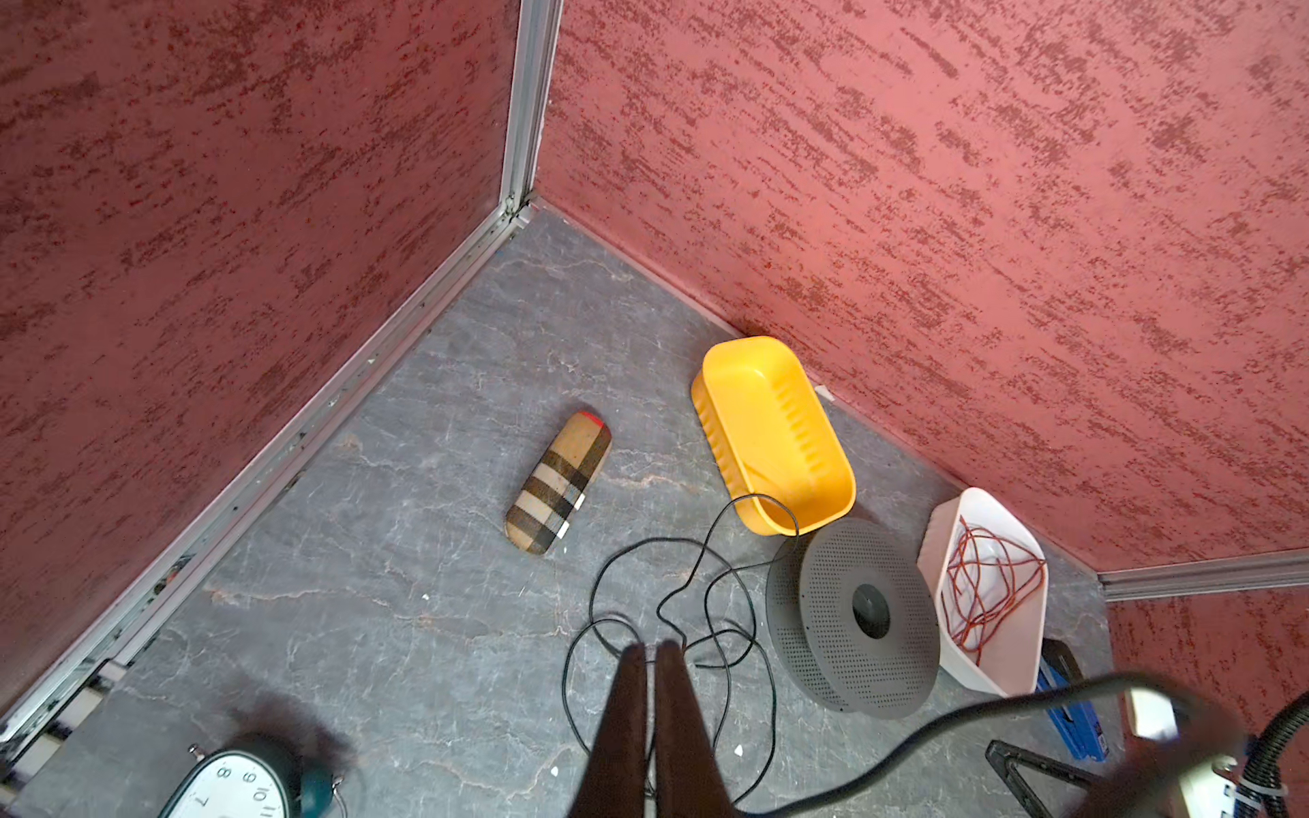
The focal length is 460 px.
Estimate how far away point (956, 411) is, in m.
0.691
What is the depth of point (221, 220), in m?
0.303
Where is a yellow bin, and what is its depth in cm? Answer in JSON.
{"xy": [774, 444], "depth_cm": 65.5}
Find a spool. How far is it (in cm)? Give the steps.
Pixel: (847, 600)
Edges: (776, 651), (929, 597)
Span in the image = √((929 - 776)² + (651 - 597)²) = 162 px
True span ≈ 20.2 cm
Distance = focal length · true span / span in the image = 460 · 20.2 / 162 = 57.4 cm
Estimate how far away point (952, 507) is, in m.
0.669
